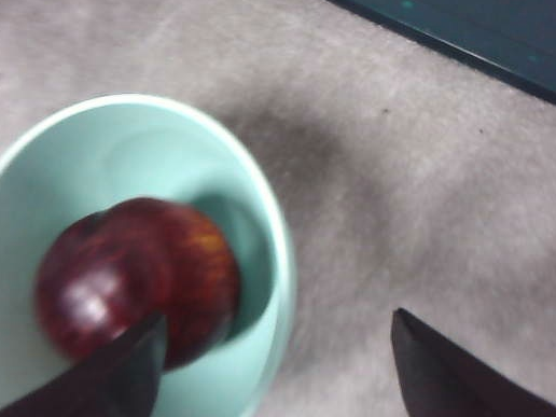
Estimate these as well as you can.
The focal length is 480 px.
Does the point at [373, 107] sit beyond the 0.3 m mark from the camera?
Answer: no
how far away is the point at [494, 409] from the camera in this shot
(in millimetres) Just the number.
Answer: 76
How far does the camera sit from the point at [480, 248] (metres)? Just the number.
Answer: 0.167
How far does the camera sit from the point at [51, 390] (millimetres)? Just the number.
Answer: 84
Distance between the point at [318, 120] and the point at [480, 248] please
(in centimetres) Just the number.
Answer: 7.6
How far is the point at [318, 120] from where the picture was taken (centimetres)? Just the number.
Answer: 19.2
